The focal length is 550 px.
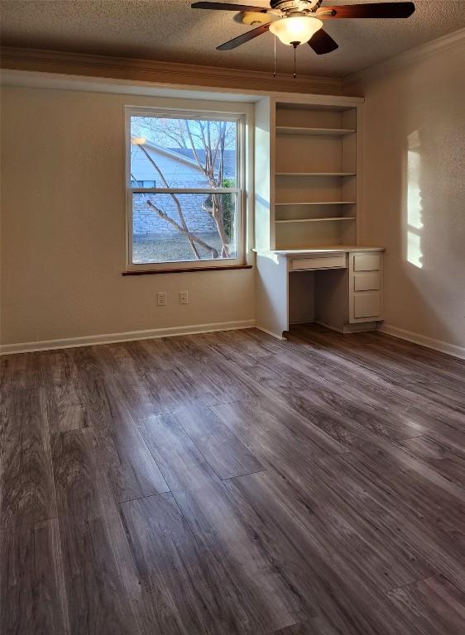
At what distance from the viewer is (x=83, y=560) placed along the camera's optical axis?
6.16ft

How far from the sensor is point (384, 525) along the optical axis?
2.06 m

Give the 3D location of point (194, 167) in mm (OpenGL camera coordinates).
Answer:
(-357, 1422, -5242)

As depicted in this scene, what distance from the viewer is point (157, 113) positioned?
199 inches

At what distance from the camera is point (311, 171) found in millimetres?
5598

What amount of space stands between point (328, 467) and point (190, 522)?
2.44ft

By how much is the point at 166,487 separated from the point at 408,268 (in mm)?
3403

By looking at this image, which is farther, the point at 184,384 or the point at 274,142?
the point at 274,142

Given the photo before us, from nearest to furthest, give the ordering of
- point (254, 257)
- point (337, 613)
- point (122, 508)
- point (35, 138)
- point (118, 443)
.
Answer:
point (337, 613), point (122, 508), point (118, 443), point (35, 138), point (254, 257)

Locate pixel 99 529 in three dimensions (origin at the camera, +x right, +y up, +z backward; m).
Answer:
(-0.50, -0.79, -2.06)

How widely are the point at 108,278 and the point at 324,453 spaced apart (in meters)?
2.99

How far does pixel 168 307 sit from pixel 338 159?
2.34 meters

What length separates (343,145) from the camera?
568 centimetres

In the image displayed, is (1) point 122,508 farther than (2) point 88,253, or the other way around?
(2) point 88,253

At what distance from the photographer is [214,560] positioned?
187cm

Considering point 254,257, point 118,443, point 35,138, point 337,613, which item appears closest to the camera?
point 337,613

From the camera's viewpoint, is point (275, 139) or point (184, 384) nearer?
point (184, 384)

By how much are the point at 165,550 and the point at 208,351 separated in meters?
2.81

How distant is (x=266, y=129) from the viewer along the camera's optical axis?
16.8 feet

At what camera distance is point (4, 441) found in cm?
289

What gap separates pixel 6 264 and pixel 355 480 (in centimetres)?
350

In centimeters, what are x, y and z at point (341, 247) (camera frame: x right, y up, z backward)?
(106, 68, -540)

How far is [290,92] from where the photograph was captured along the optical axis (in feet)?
17.7
